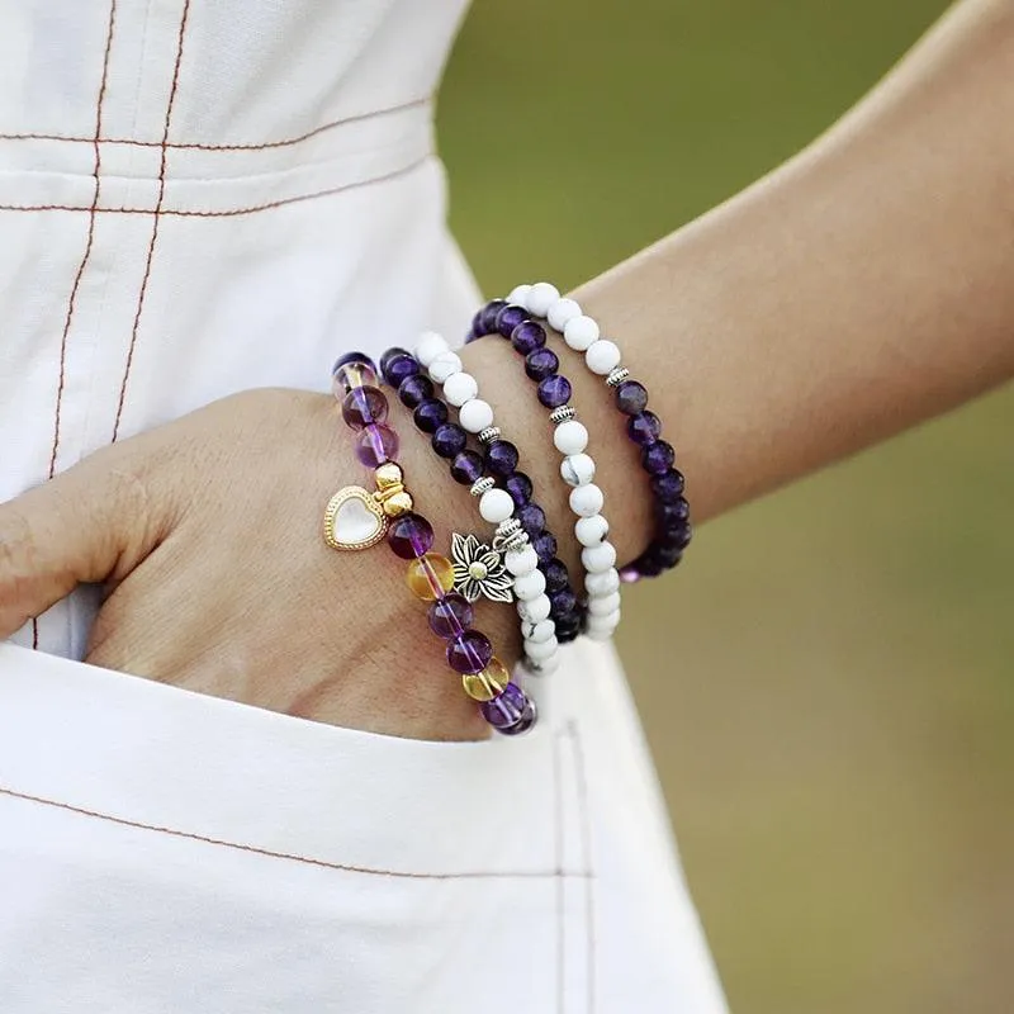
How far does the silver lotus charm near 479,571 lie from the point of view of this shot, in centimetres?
Approximately 36.6cm.
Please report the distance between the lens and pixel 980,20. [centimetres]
It's 37.4cm away.
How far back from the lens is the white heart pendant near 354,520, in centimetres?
The depth is 36.2cm.
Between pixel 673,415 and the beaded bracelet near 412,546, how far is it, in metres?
I get 0.055m.
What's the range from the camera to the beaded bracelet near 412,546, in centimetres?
35.9cm, roughly.
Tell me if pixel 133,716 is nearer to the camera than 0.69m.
yes
